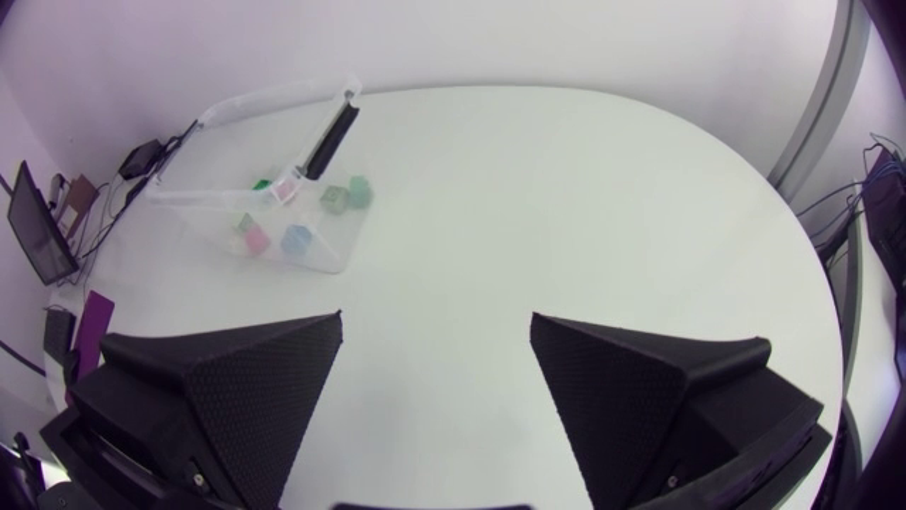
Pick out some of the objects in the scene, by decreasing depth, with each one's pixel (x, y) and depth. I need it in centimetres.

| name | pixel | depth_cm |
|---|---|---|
| clear plastic bin | [258, 174] | 47.7 |
| green cube | [360, 190] | 41.3 |
| pink cube | [256, 241] | 35.2 |
| green cube | [334, 199] | 34.1 |
| blue cube | [296, 240] | 32.3 |
| pink cube | [285, 189] | 23.5 |

